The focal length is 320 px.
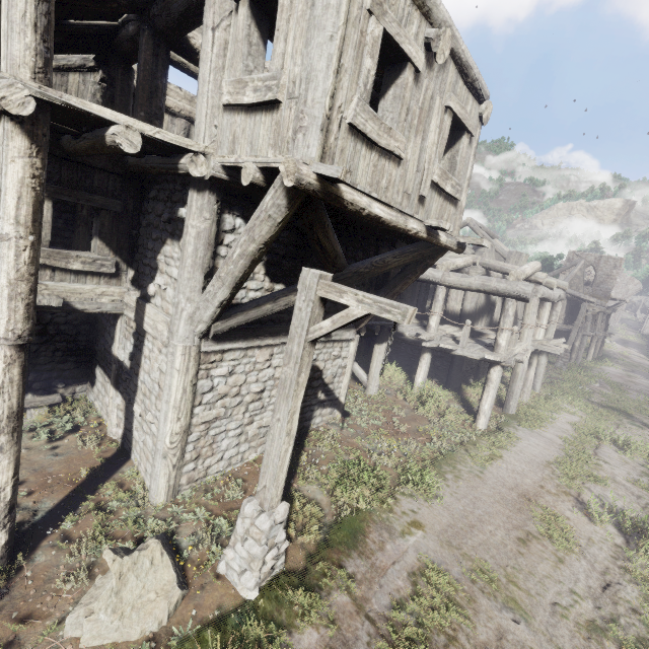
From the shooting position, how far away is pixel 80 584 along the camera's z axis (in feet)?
15.3

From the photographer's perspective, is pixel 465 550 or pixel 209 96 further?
pixel 465 550

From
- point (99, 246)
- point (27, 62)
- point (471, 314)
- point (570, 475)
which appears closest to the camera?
point (27, 62)

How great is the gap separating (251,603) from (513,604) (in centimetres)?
404

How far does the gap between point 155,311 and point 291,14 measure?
4.89 m

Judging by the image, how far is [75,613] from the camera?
405 centimetres

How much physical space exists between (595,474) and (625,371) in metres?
25.8

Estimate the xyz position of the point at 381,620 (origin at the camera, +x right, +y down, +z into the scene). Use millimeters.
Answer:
(801, 4135, 4539)

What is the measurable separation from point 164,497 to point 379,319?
24.2 feet

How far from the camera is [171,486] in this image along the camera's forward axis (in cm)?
608

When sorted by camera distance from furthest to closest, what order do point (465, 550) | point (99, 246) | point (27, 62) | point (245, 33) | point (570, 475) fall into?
point (570, 475) → point (99, 246) → point (465, 550) → point (245, 33) → point (27, 62)

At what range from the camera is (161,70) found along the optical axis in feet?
20.7

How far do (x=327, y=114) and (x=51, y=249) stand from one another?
556cm

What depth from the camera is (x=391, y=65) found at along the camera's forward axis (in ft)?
15.6

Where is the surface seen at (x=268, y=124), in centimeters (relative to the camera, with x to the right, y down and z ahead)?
(-73, -261, 423)

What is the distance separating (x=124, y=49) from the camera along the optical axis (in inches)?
279

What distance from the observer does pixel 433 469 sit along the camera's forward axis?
811 centimetres

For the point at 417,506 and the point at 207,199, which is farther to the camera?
the point at 417,506

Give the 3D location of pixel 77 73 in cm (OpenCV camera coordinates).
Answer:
(-670, -681, 880)

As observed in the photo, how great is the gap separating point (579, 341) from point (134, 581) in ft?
102

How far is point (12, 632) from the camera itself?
4.05 m

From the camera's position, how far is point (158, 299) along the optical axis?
612 centimetres

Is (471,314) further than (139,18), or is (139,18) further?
(471,314)
